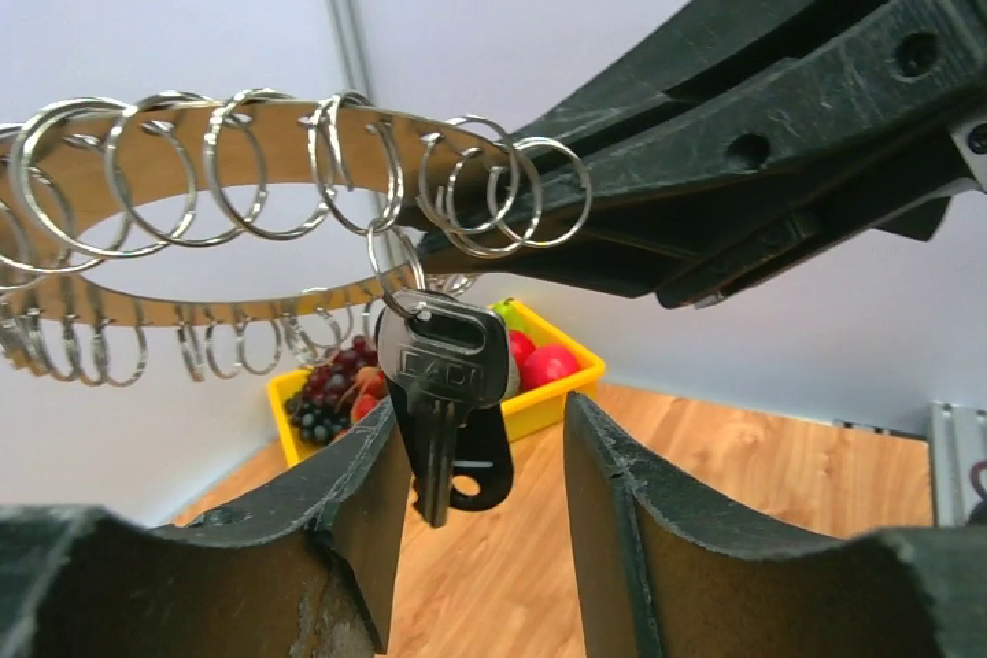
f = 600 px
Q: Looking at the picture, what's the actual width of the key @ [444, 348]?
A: About 0.021 m
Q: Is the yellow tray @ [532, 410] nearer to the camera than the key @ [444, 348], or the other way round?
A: The key
